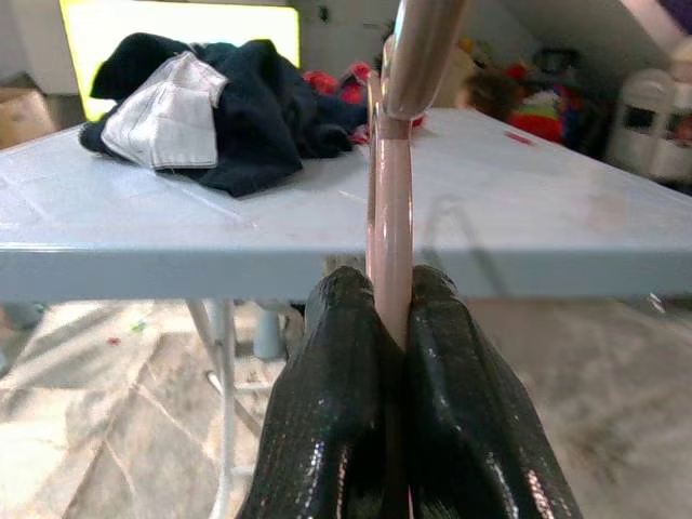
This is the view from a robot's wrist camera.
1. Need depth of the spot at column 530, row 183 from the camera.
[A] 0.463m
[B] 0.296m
A
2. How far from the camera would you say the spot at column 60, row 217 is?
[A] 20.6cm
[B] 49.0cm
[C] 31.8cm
C
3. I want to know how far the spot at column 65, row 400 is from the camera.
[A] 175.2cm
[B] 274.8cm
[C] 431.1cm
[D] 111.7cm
D
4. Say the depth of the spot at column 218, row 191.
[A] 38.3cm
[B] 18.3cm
A
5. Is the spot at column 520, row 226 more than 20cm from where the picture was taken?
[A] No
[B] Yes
B
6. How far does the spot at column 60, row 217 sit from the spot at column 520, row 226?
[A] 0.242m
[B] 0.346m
B
